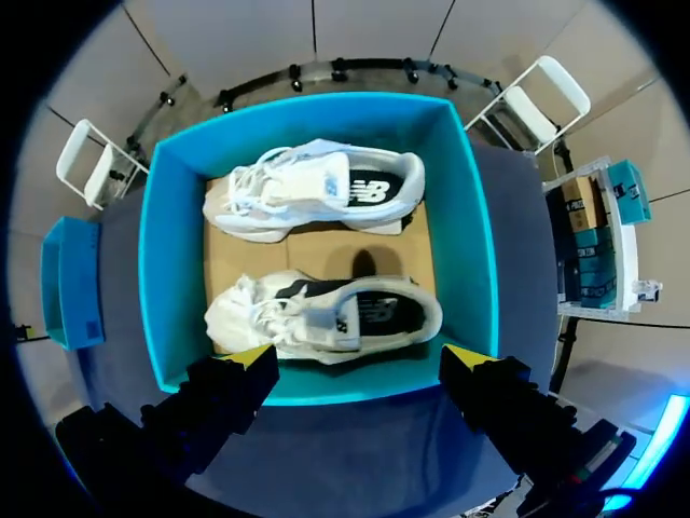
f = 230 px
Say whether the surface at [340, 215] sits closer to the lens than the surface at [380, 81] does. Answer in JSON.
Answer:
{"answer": true}
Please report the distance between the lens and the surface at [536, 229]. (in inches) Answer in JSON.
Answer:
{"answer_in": 14.1}
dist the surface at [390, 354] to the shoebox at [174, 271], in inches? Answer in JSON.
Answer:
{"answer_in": 11.7}
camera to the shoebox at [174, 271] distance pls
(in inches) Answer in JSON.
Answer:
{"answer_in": 8.6}
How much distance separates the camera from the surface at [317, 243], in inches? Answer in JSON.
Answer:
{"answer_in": 12.4}
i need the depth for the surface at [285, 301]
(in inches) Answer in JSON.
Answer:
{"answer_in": 9.1}
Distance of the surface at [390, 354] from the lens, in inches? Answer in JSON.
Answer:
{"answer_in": 10.4}
